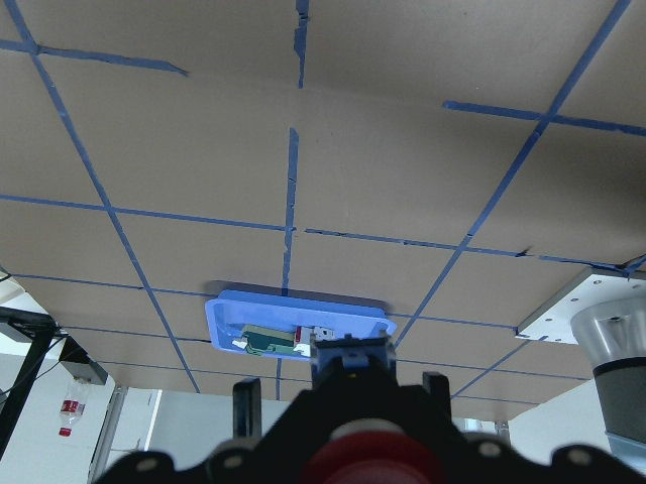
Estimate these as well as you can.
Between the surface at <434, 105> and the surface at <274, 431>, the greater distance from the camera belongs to the surface at <434, 105>.
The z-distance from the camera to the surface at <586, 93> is 41.9 centimeters.
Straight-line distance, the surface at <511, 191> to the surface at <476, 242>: 11.3 centimeters.
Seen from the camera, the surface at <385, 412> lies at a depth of 13.8 centimeters.
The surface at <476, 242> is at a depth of 63.3 centimeters.
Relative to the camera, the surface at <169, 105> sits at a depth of 46.0 centimeters.
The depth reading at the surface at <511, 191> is 53.8 centimeters.
